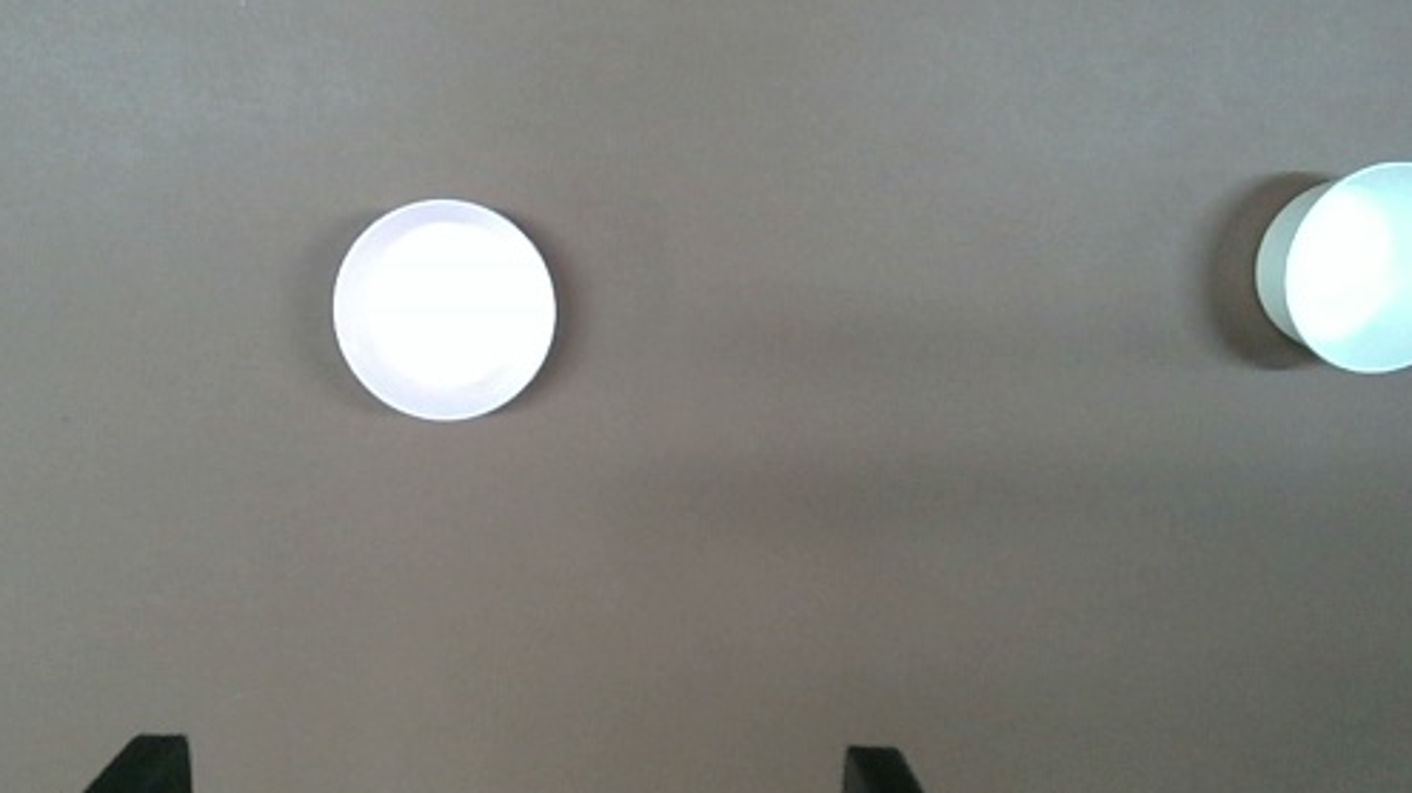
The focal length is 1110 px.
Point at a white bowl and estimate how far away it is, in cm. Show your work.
Position in the image: (443, 300)
Edge pixels: (335, 310), (554, 310)
Apparent size = 554 - 335 = 219 px
Actual size ~ 12.2 cm
Distance from the camera = focal length * actual size / apparent size = 1110 * 12.2 / 219 = 61.8 cm
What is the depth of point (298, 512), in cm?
65.2
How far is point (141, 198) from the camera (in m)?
0.617
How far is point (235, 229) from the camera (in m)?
0.623
